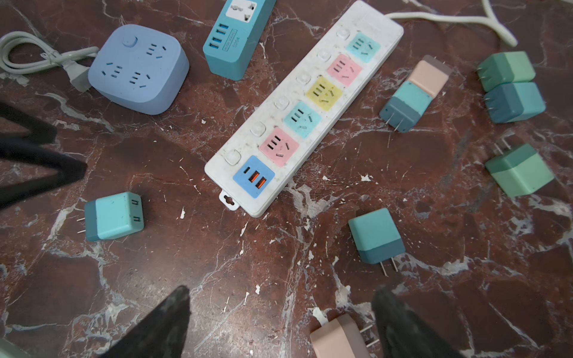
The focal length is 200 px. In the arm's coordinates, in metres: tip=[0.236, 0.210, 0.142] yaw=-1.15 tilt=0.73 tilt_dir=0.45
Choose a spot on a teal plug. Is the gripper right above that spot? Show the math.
Teal plug: pixel (114, 213)
Going straight down, the gripper lands at: (280, 261)
Error right in the picture: about -0.174 m
Error up in the picture: about 0.049 m
Picture right, in the arm's axes = (cos(yaw), sin(yaw)) = (cos(-1.15), sin(-1.15)) = (0.408, -0.913)
Picture up, in the arm's axes = (-sin(yaw), cos(yaw)) = (0.913, 0.408)
Move = error right * picture right + error up * picture up = -0.174 * (0.408, -0.913) + 0.049 * (0.913, 0.408) = (-0.026, 0.179) m
Target = tip + move = (0.236, 0.210) + (-0.026, 0.179) = (0.210, 0.389) m
Distance to move = sqrt((-0.026)^2 + 0.179^2) = 0.181 m
Lined up (within 0.02 m)? 0.181 >= 0.02, so no
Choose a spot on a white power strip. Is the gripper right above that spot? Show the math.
White power strip: pixel (253, 166)
Going straight down, the gripper lands at: (280, 261)
Error right in the picture: about -0.028 m
Error up in the picture: about 0.096 m
Picture right, in the arm's axes = (cos(yaw), sin(yaw)) = (cos(-1.15), sin(-1.15)) = (0.408, -0.913)
Picture up, in the arm's axes = (-sin(yaw), cos(yaw)) = (0.913, 0.408)
Move = error right * picture right + error up * picture up = -0.028 * (0.408, -0.913) + 0.096 * (0.913, 0.408) = (0.076, 0.065) m
Target = tip + move = (0.236, 0.210) + (0.076, 0.065) = (0.312, 0.275) m
Distance to move = sqrt(0.076^2 + 0.065^2) = 0.100 m
Lined up (within 0.02 m)? 0.100 >= 0.02, so no
